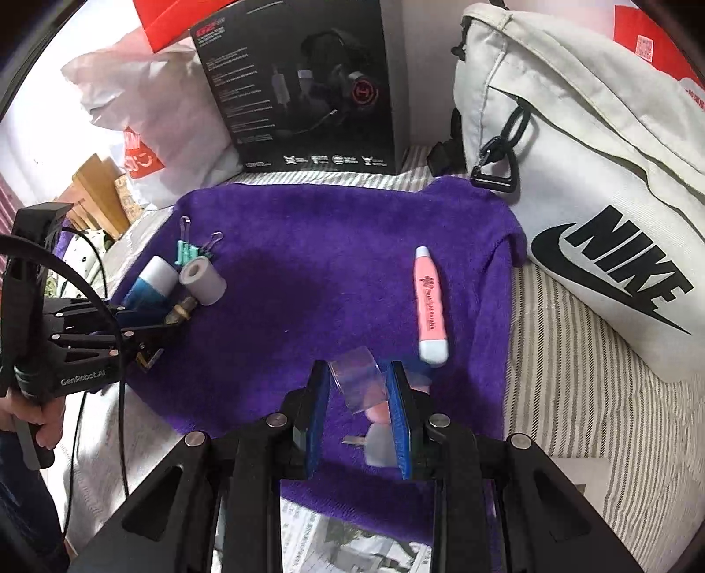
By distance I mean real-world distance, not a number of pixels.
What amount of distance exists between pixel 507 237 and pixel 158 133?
0.364 metres

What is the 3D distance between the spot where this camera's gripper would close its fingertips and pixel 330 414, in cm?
4.0

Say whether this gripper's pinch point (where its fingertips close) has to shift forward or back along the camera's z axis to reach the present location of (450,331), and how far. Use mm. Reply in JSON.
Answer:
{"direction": "forward", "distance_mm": 35}

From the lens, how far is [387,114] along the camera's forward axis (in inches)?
8.38

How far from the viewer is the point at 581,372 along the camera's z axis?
0.137 meters

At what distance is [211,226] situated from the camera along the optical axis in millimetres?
258

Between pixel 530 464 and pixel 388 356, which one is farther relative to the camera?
pixel 388 356

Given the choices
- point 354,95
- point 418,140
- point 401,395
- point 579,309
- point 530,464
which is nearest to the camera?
point 530,464

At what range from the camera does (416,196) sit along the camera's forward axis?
192mm

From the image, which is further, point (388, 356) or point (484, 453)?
point (388, 356)

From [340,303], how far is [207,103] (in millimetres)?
303

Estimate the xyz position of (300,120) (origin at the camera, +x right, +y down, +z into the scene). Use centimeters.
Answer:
(-6.2, -19.2, 24.0)

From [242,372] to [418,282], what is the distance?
0.134 meters

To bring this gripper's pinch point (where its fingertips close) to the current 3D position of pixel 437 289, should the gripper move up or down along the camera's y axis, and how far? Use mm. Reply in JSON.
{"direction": "up", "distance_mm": 43}

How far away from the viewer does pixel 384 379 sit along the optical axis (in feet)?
0.380

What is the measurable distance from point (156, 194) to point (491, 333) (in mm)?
438

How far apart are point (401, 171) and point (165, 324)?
0.285 m

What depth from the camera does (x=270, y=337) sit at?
7.12 inches

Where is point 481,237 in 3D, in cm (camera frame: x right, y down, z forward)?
(8.5, -4.3, 17.0)

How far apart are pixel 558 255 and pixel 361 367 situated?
0.505 feet

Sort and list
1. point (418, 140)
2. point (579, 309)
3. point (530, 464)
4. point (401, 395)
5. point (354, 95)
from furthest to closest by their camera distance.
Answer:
point (418, 140), point (354, 95), point (579, 309), point (401, 395), point (530, 464)

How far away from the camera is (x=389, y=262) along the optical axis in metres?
0.200

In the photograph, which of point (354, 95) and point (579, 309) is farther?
point (354, 95)

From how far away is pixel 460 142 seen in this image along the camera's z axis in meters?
0.249

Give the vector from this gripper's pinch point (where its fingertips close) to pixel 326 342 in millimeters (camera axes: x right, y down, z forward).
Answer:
(-22, -9, 44)

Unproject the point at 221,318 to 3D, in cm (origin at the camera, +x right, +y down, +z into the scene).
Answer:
(-10.9, 1.5, 19.6)

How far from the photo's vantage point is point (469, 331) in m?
0.162
